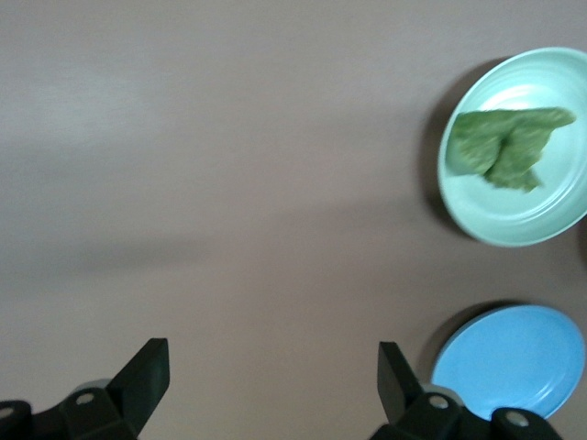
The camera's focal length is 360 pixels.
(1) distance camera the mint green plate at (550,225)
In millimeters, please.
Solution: Roughly 393mm.
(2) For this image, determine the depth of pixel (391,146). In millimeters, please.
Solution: Roughly 371mm.
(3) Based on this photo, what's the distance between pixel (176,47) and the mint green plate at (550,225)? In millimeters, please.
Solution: Roughly 433mm.
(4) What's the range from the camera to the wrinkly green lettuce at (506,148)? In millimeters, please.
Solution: Depth: 363mm.
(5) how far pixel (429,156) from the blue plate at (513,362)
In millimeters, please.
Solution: About 297mm apart.
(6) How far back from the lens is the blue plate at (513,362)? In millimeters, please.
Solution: Maybe 455mm.
